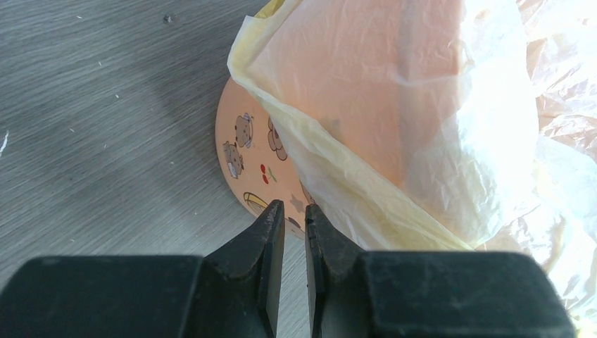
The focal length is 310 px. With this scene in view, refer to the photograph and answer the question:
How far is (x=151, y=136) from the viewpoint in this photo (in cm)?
26.7

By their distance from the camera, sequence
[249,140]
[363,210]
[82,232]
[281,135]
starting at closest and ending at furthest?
[363,210] < [281,135] < [249,140] < [82,232]

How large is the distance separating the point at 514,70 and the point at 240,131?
16.9 cm

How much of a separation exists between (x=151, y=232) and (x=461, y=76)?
0.264 m

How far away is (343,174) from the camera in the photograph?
13.2 cm

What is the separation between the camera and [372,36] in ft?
0.387

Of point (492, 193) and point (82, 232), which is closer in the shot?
point (492, 193)

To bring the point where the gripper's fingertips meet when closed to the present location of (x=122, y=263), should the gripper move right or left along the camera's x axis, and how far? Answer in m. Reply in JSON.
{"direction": "left", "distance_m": 0.017}

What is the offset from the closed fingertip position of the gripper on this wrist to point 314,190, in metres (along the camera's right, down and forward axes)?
(0.011, -0.008, 0.006)

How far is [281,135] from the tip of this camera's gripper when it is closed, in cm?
3.7

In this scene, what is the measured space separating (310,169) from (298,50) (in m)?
0.058

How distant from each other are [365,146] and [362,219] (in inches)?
1.29

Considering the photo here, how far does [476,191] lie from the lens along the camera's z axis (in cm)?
10.7

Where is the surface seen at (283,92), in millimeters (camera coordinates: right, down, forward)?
(-8, -40, 154)

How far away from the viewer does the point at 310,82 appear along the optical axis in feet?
0.469

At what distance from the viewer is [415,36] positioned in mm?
105

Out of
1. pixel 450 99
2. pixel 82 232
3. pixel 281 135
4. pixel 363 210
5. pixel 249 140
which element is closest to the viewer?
pixel 450 99

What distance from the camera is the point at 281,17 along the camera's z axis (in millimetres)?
164

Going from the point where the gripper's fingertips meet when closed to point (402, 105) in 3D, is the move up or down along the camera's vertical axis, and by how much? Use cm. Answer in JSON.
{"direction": "up", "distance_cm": 4.1}

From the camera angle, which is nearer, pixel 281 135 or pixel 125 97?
pixel 281 135

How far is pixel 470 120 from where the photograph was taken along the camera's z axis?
101 mm

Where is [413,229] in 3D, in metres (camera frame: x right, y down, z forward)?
(0.045, 0.022, 0.117)

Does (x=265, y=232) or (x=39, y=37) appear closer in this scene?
(x=265, y=232)

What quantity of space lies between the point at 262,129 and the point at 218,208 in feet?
0.452

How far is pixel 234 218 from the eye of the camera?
1.038 ft

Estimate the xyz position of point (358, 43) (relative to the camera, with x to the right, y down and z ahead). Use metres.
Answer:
(0.025, -0.052, 0.123)

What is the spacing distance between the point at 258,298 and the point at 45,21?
0.907ft
